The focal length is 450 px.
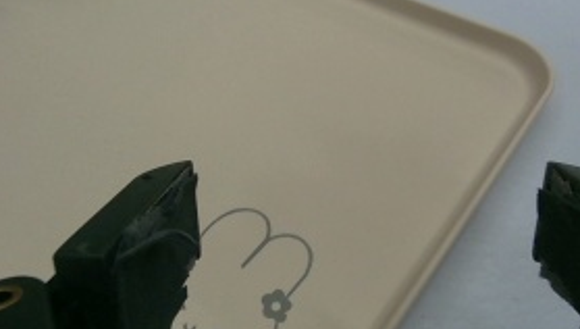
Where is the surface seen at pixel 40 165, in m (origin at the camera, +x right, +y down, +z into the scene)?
(-0.121, 0.000, 0.231)

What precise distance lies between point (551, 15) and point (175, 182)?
26.5 centimetres

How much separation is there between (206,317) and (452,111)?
147 mm

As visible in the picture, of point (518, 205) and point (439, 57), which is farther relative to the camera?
point (439, 57)

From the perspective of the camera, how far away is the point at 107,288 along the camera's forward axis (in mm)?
67

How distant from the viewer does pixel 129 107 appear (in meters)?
0.25

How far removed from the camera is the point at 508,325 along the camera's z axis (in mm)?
158

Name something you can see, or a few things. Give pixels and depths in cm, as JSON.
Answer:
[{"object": "bunny", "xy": [242, 319], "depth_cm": 17.3}]

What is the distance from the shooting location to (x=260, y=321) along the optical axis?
17.1cm

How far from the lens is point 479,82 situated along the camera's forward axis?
229mm

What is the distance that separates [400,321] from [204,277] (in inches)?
3.08

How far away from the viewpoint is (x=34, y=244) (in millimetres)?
204

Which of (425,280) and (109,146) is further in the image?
(109,146)

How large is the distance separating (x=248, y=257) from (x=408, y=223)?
68 millimetres

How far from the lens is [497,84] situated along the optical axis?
22.7 cm

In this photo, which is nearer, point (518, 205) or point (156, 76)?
point (518, 205)

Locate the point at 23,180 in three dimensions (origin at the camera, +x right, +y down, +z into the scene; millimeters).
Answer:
(-127, 7, 227)

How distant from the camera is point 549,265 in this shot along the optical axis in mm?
88
